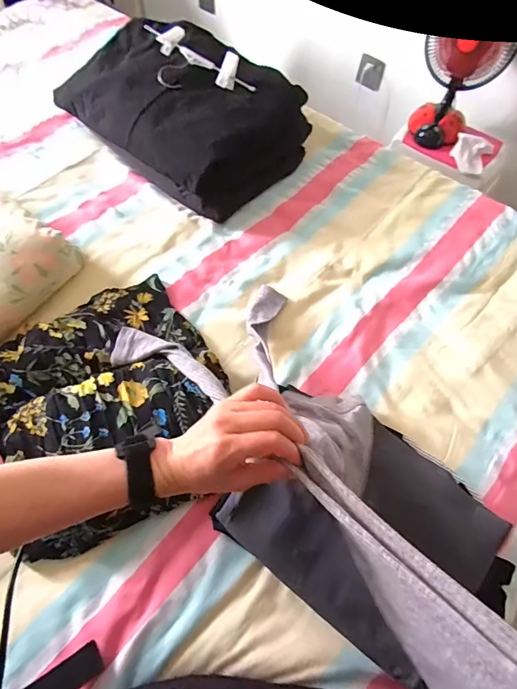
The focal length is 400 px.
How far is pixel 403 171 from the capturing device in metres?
0.848

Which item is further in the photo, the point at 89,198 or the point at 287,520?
the point at 89,198

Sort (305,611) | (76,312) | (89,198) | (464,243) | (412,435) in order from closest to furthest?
(305,611), (412,435), (76,312), (464,243), (89,198)

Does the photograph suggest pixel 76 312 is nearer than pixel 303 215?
Yes

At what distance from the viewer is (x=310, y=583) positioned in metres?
0.468

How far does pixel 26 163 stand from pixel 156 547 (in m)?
0.836

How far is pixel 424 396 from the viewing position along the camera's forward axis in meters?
0.614

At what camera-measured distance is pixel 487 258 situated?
73.5cm

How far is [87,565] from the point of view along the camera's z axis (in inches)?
20.26

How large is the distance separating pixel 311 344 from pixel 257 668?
42.5cm

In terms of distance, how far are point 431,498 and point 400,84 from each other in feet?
4.873

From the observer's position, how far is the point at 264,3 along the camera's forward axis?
1624 mm

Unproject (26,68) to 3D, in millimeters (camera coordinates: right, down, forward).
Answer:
(-616, -734, 1076)

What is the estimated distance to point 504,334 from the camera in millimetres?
663

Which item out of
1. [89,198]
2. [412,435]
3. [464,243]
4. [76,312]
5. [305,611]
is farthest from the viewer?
[89,198]

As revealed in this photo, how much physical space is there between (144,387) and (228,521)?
205 mm

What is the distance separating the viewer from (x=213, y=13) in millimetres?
1728

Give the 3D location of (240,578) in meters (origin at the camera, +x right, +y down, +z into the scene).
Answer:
(-0.022, 0.284, 0.490)

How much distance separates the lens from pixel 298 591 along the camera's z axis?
0.468 meters

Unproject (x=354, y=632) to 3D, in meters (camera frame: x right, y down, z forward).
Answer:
(0.106, 0.318, 0.445)

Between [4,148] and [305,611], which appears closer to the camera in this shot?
[305,611]

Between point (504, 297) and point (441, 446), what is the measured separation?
302 mm

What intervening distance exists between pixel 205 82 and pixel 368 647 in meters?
0.936
